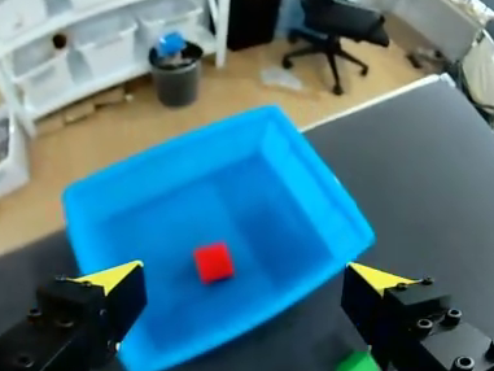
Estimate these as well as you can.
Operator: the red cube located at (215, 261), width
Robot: 3.0 cm
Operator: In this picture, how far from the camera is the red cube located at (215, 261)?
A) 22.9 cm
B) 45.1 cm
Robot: A
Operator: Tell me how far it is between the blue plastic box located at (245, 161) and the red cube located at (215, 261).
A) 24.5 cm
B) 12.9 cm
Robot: B
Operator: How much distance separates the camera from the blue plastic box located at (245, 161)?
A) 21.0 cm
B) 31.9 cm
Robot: B
